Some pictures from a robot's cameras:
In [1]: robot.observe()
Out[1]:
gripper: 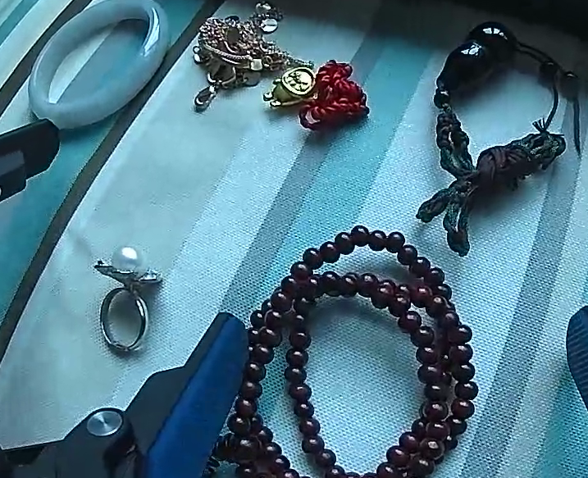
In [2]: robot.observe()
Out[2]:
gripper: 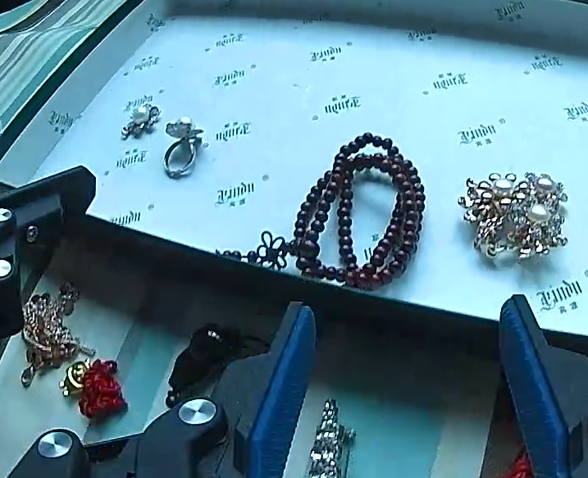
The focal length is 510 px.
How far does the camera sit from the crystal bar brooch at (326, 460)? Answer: 15.5 centimetres
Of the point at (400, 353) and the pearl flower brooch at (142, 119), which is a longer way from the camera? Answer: the pearl flower brooch at (142, 119)
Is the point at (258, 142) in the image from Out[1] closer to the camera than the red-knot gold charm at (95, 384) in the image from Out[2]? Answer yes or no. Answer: yes
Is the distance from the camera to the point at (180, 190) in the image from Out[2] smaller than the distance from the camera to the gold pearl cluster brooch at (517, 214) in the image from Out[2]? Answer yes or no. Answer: no
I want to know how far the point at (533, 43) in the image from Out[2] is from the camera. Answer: 25.4 centimetres
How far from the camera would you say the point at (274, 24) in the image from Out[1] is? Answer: 18.0 centimetres
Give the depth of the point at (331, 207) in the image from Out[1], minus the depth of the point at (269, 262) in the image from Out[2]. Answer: -6.1 centimetres
